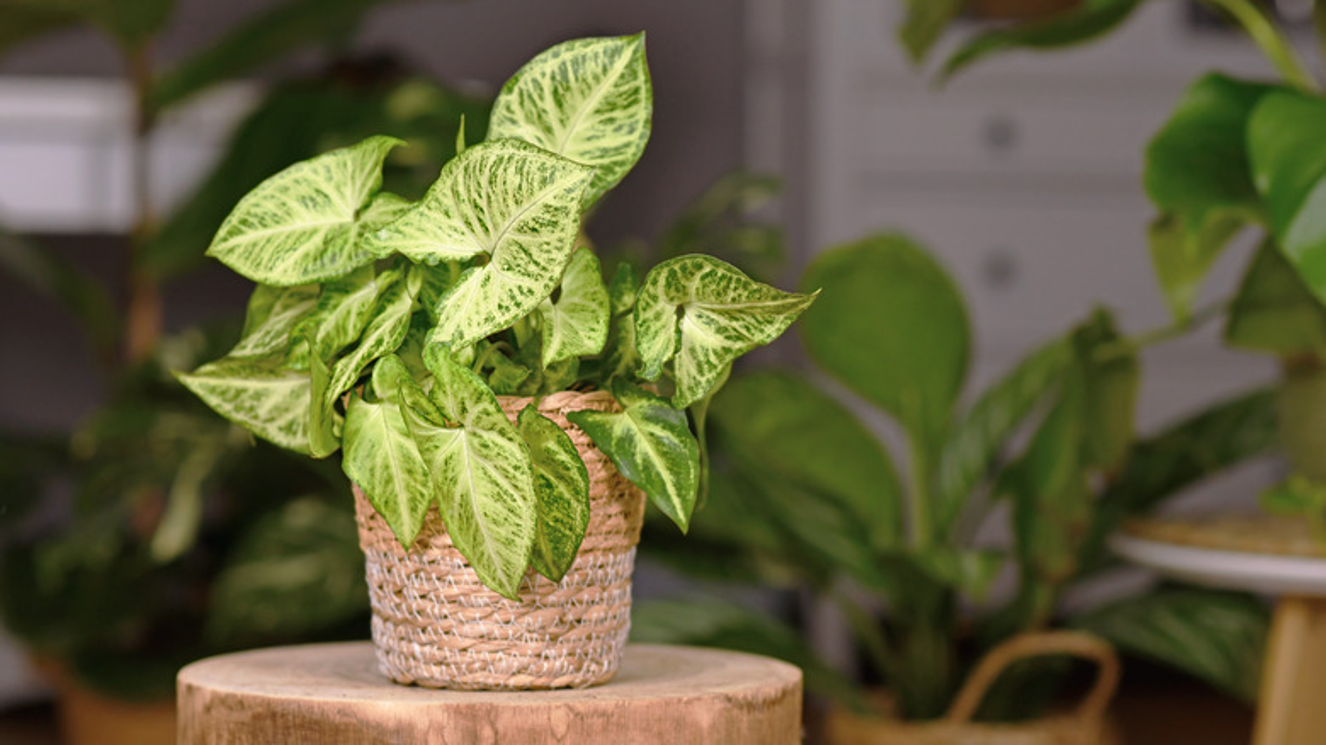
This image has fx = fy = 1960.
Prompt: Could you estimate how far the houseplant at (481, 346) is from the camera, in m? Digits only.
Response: 0.87

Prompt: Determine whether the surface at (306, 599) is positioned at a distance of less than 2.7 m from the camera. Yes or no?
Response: yes

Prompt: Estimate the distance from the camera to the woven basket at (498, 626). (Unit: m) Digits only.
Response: 0.85

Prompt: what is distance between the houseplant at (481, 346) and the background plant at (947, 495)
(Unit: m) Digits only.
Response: 0.89

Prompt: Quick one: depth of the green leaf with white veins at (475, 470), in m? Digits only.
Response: 0.82

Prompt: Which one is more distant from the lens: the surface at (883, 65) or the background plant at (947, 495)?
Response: surface at (883, 65)

